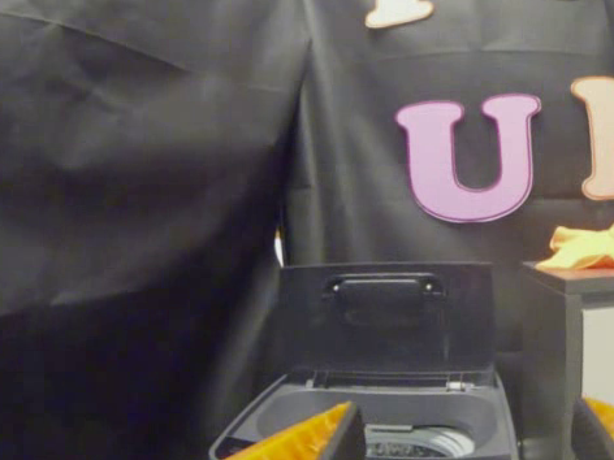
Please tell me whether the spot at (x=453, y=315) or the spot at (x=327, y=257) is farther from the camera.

The spot at (x=327, y=257)

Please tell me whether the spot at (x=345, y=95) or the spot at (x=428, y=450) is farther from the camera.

The spot at (x=345, y=95)

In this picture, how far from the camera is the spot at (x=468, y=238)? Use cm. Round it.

Approximately 84 centimeters

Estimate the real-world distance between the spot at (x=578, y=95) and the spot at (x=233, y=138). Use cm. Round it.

Approximately 69 centimeters

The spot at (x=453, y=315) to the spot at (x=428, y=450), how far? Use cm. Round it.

Approximately 26 centimeters

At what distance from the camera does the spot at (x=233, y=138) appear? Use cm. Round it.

Approximately 73 centimeters

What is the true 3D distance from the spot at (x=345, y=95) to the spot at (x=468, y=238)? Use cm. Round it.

Approximately 46 centimeters

